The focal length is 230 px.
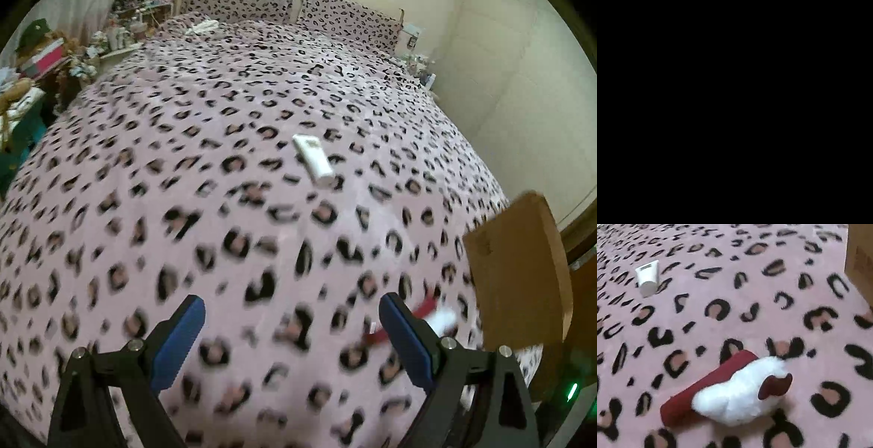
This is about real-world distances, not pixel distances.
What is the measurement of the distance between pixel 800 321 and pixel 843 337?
0.050 meters

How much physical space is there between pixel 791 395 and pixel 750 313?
0.352ft

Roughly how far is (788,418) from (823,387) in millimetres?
42

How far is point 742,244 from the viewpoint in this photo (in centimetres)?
35.8

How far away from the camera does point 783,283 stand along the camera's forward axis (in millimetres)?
276

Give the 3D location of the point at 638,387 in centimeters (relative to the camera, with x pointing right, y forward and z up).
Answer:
(-10.6, 23.2, -5.3)

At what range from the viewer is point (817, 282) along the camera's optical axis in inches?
10.46

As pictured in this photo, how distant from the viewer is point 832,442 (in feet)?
0.512

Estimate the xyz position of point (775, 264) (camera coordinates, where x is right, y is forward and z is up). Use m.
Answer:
(0.054, 0.300, 0.099)

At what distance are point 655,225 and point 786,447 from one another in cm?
65.2

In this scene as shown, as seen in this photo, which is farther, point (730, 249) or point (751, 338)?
point (730, 249)

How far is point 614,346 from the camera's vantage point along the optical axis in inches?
11.10

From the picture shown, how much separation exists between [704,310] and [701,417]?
0.130 metres

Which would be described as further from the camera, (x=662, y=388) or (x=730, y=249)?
(x=730, y=249)

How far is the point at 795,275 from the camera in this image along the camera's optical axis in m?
0.279

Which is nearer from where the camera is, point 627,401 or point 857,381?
point 857,381

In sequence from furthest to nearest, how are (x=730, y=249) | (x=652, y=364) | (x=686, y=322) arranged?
(x=730, y=249) > (x=686, y=322) > (x=652, y=364)

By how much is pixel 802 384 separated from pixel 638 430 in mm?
165

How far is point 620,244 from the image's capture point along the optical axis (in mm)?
581

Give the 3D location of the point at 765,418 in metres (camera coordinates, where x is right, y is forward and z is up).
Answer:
(0.026, 0.185, -0.069)

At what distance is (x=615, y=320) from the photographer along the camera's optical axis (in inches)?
12.45

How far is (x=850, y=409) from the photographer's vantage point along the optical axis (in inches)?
6.70

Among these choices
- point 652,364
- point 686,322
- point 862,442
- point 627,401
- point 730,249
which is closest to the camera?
point 862,442
